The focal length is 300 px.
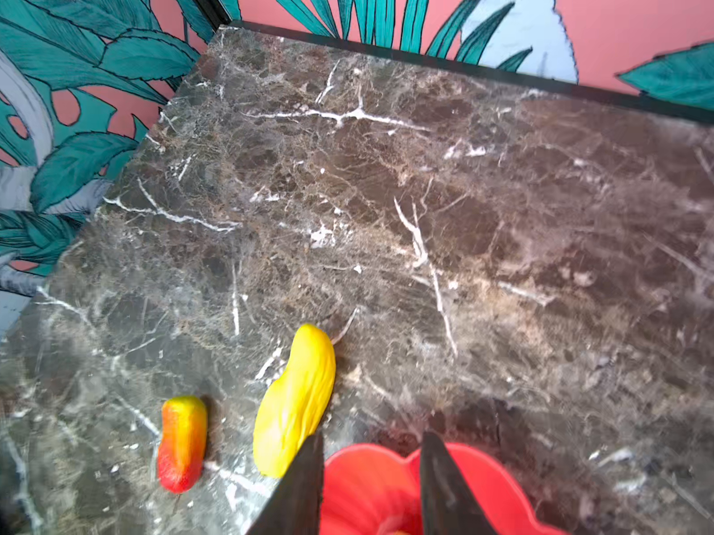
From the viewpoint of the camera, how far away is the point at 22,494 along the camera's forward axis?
1.230ft

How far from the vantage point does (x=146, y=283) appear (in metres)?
0.417

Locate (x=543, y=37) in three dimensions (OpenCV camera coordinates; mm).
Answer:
(196, -225, 311)

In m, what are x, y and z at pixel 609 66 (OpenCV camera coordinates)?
(0.253, -0.188, 0.294)

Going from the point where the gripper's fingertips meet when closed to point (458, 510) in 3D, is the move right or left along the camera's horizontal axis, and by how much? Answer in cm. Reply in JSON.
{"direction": "right", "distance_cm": 1.7}

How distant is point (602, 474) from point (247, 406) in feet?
1.035

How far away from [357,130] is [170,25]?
0.397 m

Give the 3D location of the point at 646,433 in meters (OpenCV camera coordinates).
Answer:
(0.216, 0.115, 0.213)

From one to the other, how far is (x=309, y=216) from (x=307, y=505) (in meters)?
0.321

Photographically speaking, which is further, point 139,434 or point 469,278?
point 139,434

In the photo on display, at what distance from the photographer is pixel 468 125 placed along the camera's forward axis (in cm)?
34.0

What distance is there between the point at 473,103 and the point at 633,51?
14.4 cm

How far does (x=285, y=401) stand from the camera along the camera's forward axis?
266 mm

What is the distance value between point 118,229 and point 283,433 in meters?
0.410

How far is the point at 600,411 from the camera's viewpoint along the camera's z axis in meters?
0.225

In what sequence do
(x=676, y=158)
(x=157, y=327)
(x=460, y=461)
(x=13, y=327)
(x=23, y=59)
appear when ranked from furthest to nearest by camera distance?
(x=13, y=327)
(x=23, y=59)
(x=157, y=327)
(x=676, y=158)
(x=460, y=461)

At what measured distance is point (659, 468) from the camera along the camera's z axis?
0.205m

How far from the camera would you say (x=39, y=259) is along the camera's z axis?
0.521 metres

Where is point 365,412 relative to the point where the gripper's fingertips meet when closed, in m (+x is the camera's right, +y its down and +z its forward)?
(0.004, 0.075, 0.187)

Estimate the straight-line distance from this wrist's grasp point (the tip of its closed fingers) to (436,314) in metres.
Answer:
0.206

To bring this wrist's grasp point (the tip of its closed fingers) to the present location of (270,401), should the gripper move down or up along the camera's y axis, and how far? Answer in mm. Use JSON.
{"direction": "down", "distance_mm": 60}

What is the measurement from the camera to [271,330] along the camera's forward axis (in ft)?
1.105

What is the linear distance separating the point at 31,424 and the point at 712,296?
0.747 metres

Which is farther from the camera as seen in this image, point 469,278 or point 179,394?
point 179,394

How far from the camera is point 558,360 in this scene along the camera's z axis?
24.4 centimetres

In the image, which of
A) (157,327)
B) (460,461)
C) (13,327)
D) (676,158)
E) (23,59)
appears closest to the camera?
(460,461)

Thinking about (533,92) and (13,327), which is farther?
(13,327)
